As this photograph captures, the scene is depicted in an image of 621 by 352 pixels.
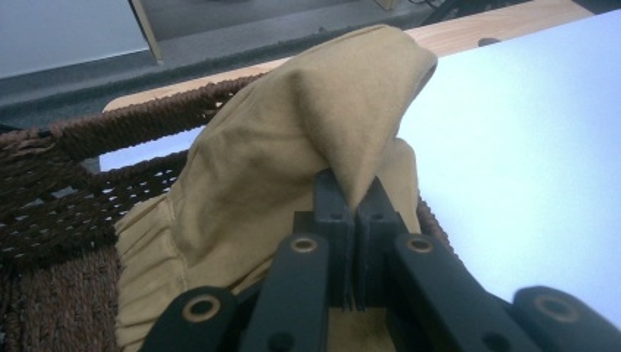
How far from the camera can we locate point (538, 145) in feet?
1.15

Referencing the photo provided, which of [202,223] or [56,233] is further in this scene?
[56,233]

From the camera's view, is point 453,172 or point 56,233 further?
point 453,172

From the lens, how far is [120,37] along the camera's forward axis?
1.21m

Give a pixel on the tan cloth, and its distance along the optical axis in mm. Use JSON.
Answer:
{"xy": [306, 140], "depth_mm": 118}

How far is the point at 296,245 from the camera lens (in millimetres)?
74

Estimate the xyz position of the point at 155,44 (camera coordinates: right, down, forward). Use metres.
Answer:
(-0.639, -0.542, 1.303)

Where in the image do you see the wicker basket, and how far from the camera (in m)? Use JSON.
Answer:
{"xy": [65, 213], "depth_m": 0.220}

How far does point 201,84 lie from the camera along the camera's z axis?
40.0 centimetres

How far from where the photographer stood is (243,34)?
150.1cm

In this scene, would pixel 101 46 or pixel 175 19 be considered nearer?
pixel 101 46

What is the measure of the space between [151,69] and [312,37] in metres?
0.74

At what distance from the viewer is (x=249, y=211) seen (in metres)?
0.14

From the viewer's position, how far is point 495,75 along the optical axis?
1.363 feet

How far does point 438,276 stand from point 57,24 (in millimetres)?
1469

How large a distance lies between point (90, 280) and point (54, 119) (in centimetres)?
128.5

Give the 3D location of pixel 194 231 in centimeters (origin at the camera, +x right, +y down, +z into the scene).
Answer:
(-5.6, 2.6, 15.1)

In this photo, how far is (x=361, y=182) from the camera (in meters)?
0.09

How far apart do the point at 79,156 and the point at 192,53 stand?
1.38 m
